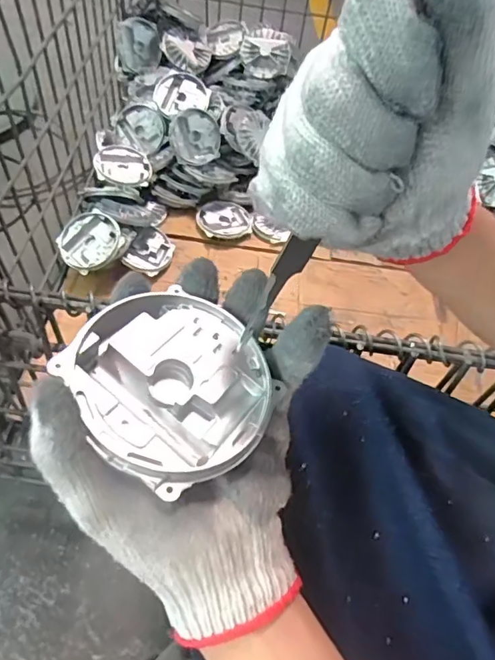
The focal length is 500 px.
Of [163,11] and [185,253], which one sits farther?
[163,11]

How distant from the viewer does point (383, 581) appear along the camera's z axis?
359mm

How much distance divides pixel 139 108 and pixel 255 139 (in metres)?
0.267

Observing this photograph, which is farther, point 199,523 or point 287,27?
point 287,27

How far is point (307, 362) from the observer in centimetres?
29.1

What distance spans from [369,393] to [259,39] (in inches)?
39.64

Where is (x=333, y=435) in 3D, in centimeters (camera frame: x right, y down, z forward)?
(6.5, 7.9, 38.5)

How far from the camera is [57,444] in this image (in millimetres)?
220

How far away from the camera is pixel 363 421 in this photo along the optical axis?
1.253 feet

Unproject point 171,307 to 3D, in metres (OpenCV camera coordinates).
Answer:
(-0.046, -0.014, 0.302)

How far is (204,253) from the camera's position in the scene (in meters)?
0.980

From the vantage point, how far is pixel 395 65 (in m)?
0.178

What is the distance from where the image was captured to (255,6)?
115.6cm

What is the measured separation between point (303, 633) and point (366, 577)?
0.103m

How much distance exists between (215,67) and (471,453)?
1.076m

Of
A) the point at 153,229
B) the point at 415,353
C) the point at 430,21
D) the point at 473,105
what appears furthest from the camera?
the point at 153,229

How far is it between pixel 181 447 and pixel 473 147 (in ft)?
0.651

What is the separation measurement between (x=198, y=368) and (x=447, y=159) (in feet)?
0.526

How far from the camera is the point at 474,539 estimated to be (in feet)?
1.322

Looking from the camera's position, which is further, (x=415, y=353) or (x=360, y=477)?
(x=415, y=353)

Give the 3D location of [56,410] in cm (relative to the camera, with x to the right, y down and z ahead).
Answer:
(-8.4, 3.5, 22.0)

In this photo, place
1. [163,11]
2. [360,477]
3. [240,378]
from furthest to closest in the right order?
[163,11], [360,477], [240,378]

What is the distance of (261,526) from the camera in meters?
0.260
